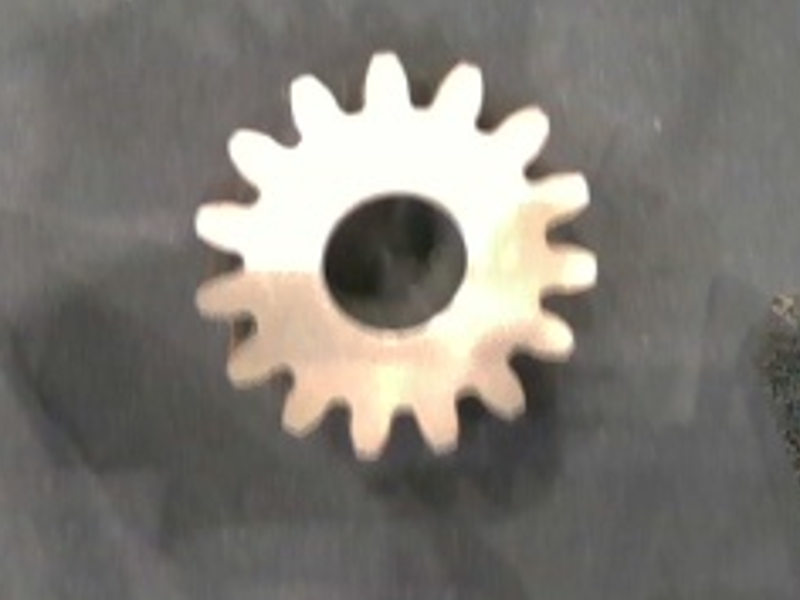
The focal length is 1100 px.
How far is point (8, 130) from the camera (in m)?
0.14
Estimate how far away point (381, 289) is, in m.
0.14
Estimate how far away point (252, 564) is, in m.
0.15
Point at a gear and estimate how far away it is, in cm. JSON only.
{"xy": [435, 194], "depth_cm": 11.2}
